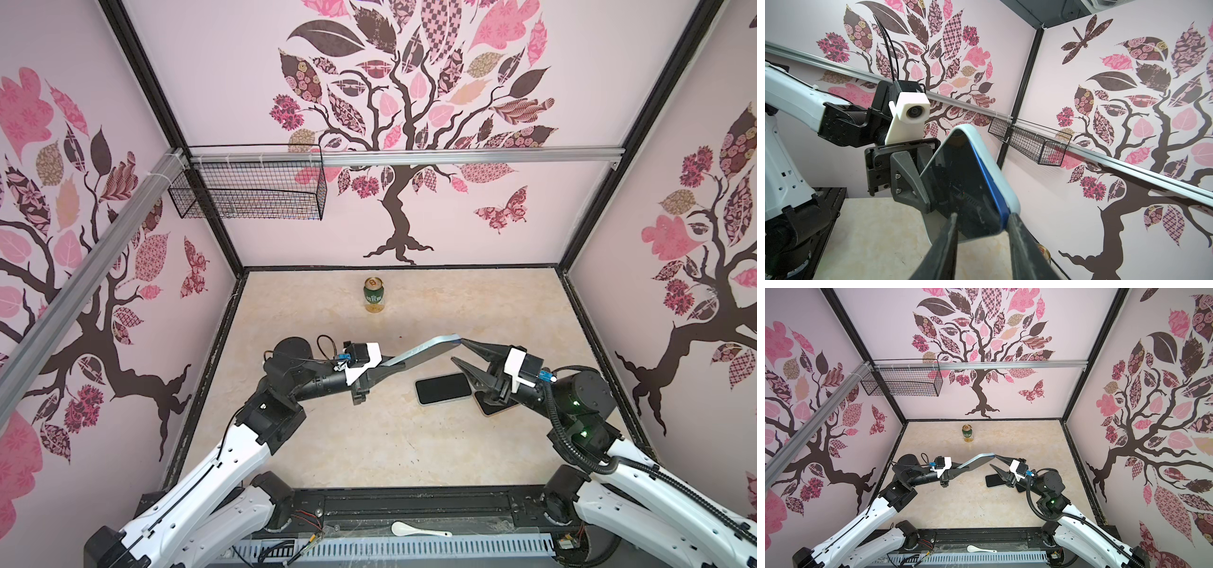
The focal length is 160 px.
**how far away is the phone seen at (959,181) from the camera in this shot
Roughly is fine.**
About 12 centimeters.

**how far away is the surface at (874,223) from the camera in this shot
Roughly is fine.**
About 52 centimeters.

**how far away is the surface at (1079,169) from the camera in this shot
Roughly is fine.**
About 63 centimeters.

